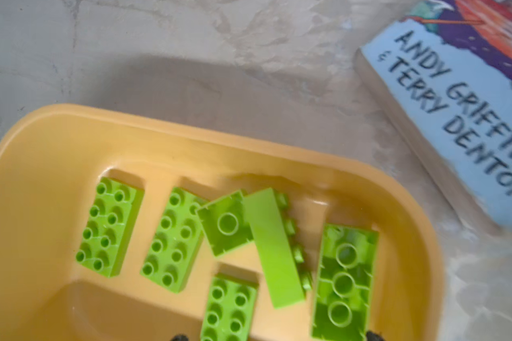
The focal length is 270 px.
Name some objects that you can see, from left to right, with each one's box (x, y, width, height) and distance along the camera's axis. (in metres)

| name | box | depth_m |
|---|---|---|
| green toy brick | [75, 177, 69, 100] | 0.198 |
| green toy brick | [140, 187, 66, 106] | 0.188 |
| green toy brick | [197, 191, 56, 66] | 0.177 |
| green toy brick | [244, 188, 68, 120] | 0.160 |

